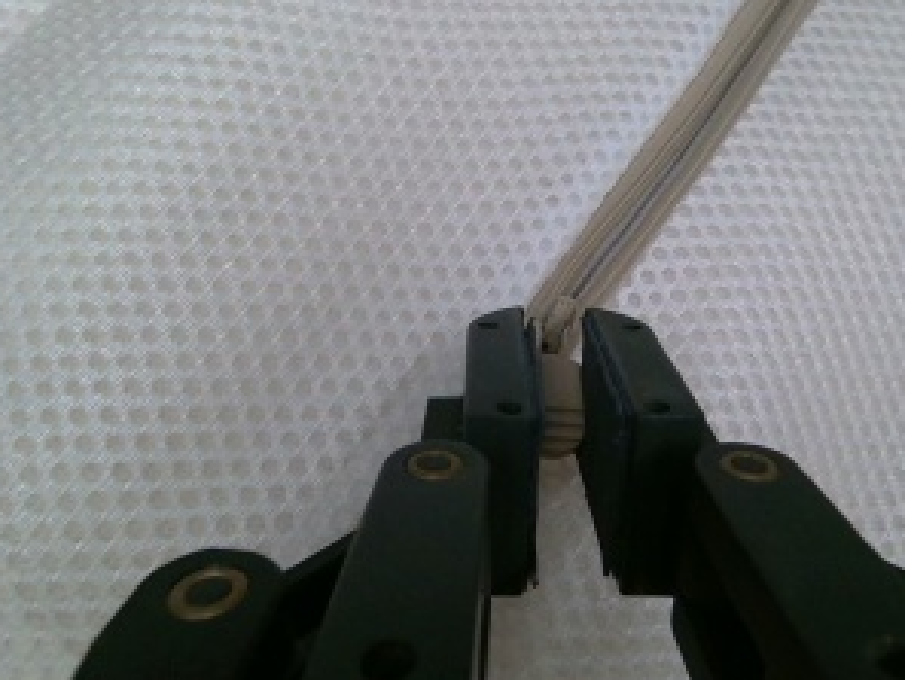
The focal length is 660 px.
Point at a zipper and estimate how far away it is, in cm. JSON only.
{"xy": [668, 163], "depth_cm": 13.4}
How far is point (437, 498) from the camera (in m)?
0.068
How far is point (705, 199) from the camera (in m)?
0.133
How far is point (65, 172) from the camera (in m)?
0.121
